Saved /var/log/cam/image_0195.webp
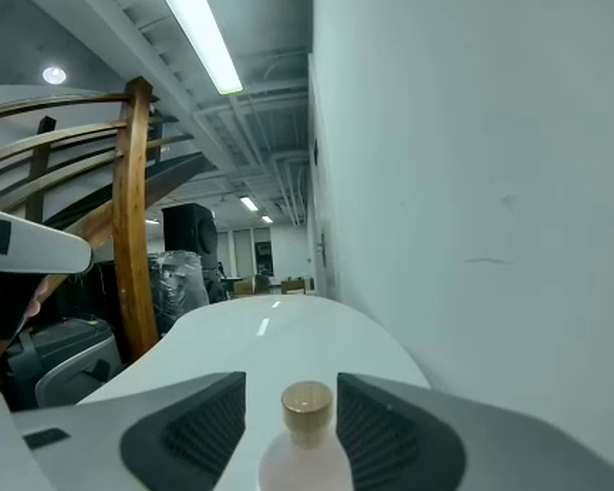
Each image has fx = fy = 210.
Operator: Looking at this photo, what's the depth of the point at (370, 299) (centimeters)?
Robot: 54
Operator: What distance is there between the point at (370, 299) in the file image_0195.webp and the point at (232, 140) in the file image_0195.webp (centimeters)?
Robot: 265
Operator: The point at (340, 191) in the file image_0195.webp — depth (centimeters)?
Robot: 85
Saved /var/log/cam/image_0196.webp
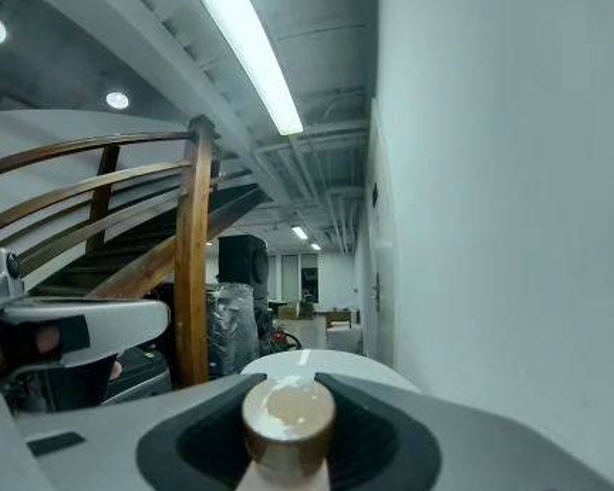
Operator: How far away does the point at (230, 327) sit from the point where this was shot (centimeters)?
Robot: 154
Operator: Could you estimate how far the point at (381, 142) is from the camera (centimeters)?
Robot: 105
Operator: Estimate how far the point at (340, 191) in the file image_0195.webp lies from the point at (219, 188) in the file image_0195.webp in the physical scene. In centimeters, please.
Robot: 307
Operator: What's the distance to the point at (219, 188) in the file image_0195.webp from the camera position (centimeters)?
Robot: 339
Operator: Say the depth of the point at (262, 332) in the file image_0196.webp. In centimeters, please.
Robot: 260
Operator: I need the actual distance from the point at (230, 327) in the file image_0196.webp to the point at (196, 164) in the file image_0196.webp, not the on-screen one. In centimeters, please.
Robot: 122
